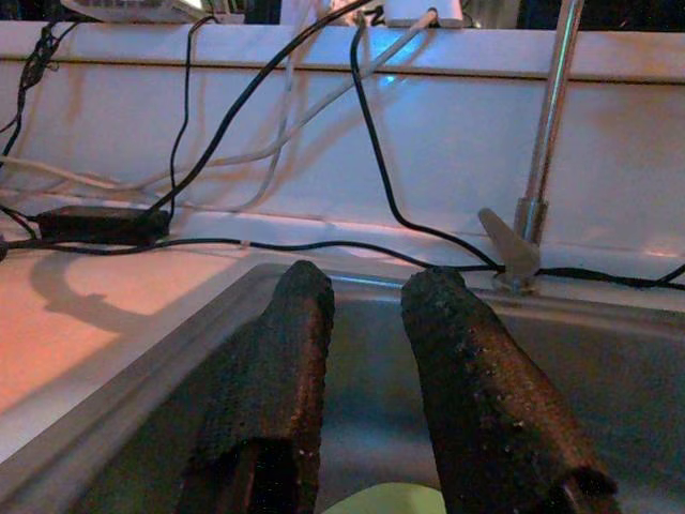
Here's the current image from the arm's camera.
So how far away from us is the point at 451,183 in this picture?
41.6 centimetres.
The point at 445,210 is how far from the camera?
42.6 centimetres.
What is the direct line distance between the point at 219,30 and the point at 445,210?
28.3 centimetres.
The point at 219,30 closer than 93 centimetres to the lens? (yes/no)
Yes.
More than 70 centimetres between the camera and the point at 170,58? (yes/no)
No.
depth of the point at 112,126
47.5 centimetres.
